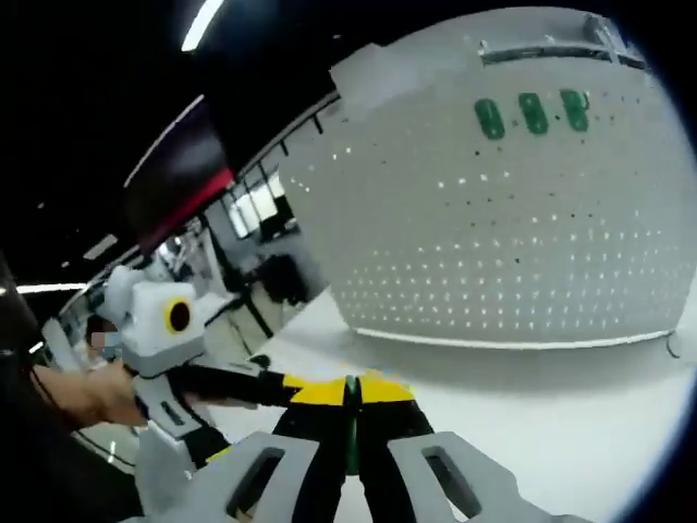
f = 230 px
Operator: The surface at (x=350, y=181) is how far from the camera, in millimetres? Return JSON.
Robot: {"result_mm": 305}
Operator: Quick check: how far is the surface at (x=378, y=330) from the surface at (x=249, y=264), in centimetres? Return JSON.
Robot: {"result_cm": 475.8}
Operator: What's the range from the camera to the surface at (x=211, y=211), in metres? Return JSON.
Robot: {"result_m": 4.879}
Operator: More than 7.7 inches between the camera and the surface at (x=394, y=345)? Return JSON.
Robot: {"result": true}
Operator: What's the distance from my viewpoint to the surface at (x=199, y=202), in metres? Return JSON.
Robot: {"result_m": 0.578}
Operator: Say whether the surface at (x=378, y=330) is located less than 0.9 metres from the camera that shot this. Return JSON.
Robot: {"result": true}
